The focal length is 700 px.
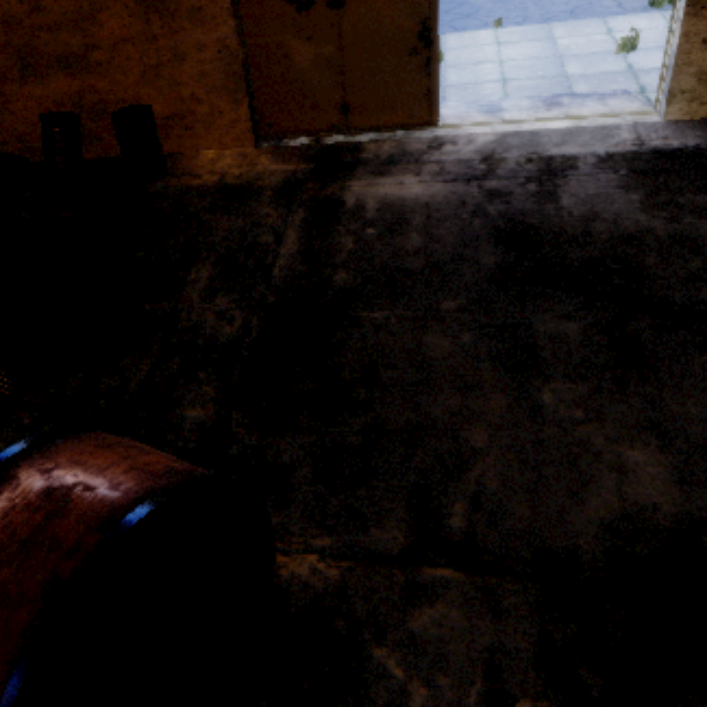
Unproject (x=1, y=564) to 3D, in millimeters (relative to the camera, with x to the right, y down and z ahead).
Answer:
(-1477, 879, 2759)

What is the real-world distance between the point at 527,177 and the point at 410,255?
85.8 inches

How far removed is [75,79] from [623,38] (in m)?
9.42

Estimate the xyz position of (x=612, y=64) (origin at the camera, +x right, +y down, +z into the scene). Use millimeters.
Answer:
(4326, -5034, 12629)

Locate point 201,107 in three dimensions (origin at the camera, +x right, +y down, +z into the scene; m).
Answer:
(-2.34, -3.77, 10.16)

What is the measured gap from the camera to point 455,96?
12261mm

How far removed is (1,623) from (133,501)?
70cm

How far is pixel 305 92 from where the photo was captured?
1020cm

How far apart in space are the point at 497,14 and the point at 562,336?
11.5 m

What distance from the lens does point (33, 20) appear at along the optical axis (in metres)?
9.42

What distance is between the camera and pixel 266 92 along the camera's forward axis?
403 inches

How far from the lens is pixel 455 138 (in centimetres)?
1010

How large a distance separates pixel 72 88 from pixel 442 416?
7987 millimetres

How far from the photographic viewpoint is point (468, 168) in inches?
369

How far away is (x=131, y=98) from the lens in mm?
10136

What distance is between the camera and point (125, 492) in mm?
3074

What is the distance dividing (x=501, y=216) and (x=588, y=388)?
287 centimetres

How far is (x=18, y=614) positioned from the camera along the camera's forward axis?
262 centimetres
